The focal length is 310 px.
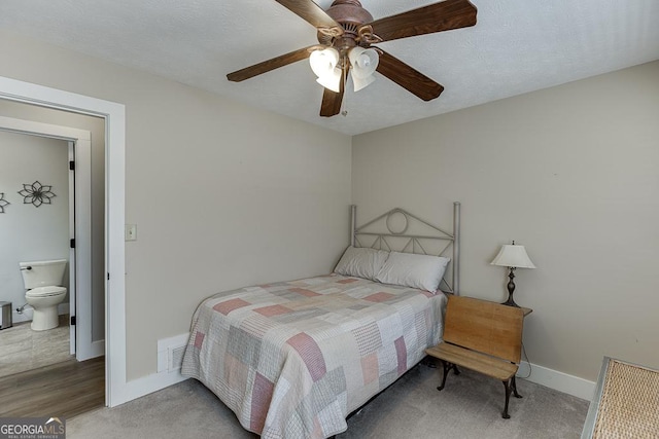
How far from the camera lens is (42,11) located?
5.46 ft

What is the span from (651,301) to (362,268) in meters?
2.25

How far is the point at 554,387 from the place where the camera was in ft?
8.20

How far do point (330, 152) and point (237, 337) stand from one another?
8.04 ft

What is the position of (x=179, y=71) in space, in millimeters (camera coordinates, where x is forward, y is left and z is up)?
(2328, 1128, 1116)

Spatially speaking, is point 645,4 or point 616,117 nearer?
point 645,4

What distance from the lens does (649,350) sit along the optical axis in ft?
7.03

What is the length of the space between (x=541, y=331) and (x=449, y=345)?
2.57ft

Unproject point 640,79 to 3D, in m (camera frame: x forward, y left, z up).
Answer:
(2.18, -2.19, 0.99)

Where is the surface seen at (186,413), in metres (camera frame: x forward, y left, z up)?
(2.13, 0.98, -1.34)

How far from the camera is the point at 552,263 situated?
2535 millimetres

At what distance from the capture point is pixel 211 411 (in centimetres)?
215

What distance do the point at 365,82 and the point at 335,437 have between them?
2.03 meters

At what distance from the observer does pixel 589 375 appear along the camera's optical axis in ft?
7.78

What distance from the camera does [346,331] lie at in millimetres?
1947

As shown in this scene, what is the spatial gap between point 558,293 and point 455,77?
1.91m

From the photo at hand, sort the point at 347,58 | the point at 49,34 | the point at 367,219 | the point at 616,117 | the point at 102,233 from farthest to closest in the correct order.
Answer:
the point at 367,219, the point at 102,233, the point at 616,117, the point at 49,34, the point at 347,58

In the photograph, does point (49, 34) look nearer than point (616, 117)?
Yes

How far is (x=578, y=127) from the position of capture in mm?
2432

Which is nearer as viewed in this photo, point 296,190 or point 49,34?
point 49,34

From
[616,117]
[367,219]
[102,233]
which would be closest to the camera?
[616,117]

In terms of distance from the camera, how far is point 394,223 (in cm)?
360

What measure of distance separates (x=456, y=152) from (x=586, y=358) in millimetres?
2003
